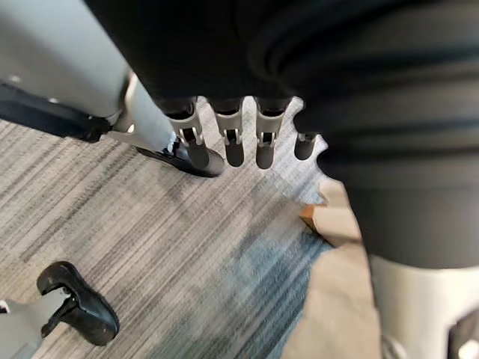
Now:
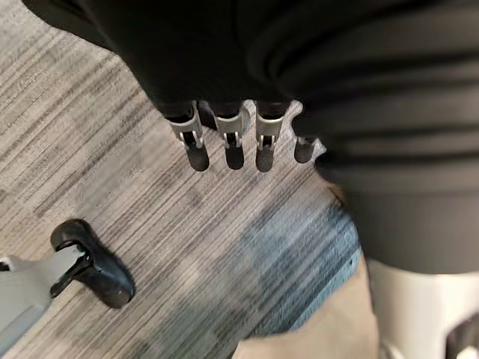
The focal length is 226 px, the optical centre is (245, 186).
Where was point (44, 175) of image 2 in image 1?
[30, 222]
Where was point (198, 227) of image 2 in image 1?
[179, 262]
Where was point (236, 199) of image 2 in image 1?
[215, 233]
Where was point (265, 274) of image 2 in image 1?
[245, 301]
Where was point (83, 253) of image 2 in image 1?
[69, 294]
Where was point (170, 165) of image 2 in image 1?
[151, 206]
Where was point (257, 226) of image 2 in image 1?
[236, 257]
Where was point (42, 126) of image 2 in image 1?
[29, 177]
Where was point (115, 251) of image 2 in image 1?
[99, 290]
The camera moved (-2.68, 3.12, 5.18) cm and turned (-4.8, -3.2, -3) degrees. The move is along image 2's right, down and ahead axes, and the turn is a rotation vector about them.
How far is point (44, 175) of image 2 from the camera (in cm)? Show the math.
Same point in image 1: (30, 222)
Lens distortion: small
With the camera's turn undone = (30, 222) rotated by (4.8, 3.2, 3) degrees = (53, 191)
Shift in y = 191 - 175 = 16 px
Pixels from centre = 191 - 186 = 5 px
Depth = (focal length · move down - pixels from centre · move ahead) / shift = (226 · 3.12 - 5 · 5.18) / 16 = (705.12 - 25.9) / 16 = 679.22 / 16 = 42.5 cm
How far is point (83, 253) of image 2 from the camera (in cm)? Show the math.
Same point in image 1: (69, 294)
Lens distortion: small
With the camera's turn undone = (69, 294) rotated by (4.8, 3.2, 3) degrees = (89, 260)
Shift in y = 260 - 253 = 7 px, too small to triangulate
Depth by eye ≈ 38.9 cm
